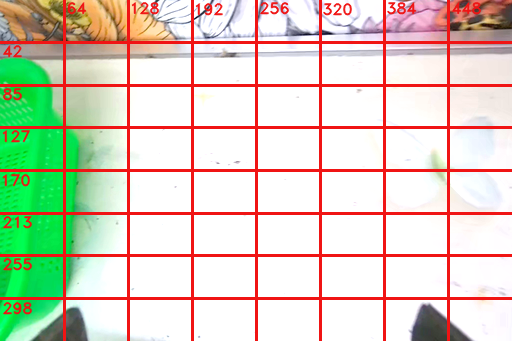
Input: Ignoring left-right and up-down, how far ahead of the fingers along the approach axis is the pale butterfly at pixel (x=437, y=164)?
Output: 19.7cm
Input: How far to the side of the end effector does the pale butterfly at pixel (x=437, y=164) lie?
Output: right 17.7cm
